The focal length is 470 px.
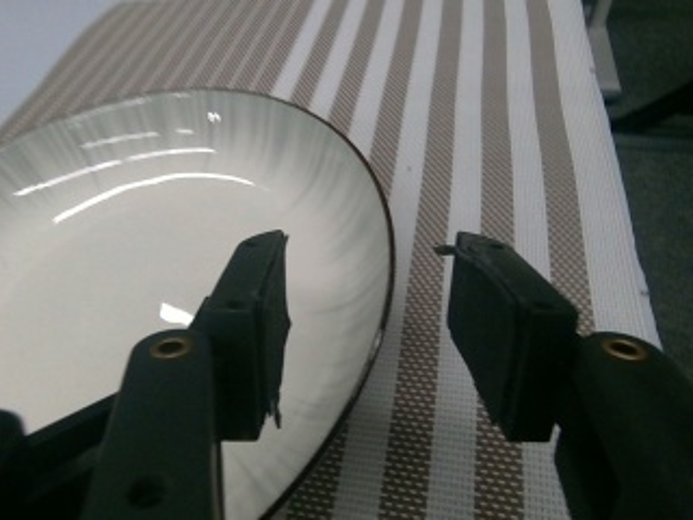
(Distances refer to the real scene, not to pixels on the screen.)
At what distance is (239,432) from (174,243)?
0.114 metres

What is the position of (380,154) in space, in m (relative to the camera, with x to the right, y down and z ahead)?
(0.014, -0.043, 0.194)

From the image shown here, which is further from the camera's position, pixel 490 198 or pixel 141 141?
pixel 141 141

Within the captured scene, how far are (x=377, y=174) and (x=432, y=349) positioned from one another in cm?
7.8

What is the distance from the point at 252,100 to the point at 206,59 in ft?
0.312

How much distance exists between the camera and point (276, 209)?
0.598 feet

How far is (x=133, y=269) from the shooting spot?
0.172 metres

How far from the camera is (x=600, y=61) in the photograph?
4.369ft

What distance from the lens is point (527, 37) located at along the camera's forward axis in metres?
0.236

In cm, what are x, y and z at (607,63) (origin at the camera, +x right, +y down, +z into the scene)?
(72.4, -54.5, 132.1)

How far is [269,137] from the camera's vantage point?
0.189 m

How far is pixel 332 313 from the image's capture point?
151 mm

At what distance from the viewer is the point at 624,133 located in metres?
1.129

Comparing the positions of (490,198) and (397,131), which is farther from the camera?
(397,131)

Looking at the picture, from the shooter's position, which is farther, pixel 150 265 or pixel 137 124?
pixel 137 124

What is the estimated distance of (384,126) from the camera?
20.5 cm

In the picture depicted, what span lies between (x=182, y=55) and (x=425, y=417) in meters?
0.243

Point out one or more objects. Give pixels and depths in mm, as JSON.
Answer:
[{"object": "striped mat", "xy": [425, 187], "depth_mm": 180}]
